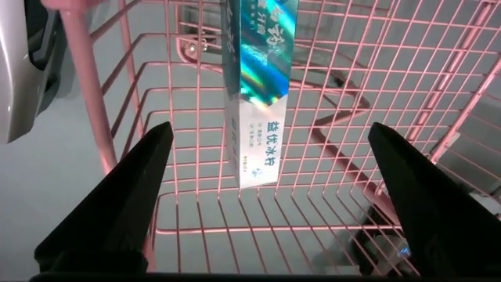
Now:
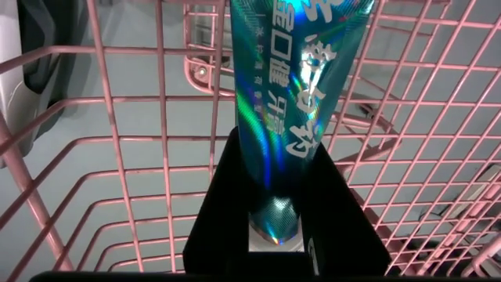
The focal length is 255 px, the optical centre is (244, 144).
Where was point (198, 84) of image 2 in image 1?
[189, 60]
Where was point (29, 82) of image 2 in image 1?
[32, 59]
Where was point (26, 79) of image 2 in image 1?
[30, 55]
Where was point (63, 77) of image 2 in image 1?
[57, 58]
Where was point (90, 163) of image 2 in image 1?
[86, 142]
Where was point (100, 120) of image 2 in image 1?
hidden
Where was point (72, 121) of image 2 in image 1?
[67, 101]
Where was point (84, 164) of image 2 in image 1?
[80, 143]
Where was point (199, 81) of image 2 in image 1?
[189, 58]
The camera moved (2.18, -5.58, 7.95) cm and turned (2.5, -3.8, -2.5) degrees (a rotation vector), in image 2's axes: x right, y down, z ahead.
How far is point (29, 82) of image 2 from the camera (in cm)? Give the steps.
Same point in image 1: (32, 59)
Lens distortion: small
Without the rotation = (32, 59) rotated by (-2.5, 3.8, 2.5) degrees = (65, 67)
Parallax in x = 65 - 29 = 36 px
Pixels from centre = 65 - 244 = -179 px
Depth = (focal length * move right - pixels from centre * move ahead) / parallax = (255 * 2.18 - (-179) * 7.95) / 36 = (555.9 - (-1423.05)) / 36 = 1978.95 / 36 = 55.0 cm
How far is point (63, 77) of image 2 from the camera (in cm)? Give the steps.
Same point in image 1: (57, 58)
Lens distortion: small
Without the rotation = (57, 58) rotated by (-2.5, 3.8, 2.5) degrees = (88, 66)
Parallax in x = 88 - 63 = 25 px
Pixels from centre = 88 - 244 = -156 px
Depth = (focal length * move right - pixels from centre * move ahead) / parallax = (255 * 2.18 - (-156) * 7.95) / 25 = (555.9 - (-1240.2)) / 25 = 1796.1 / 25 = 71.8 cm
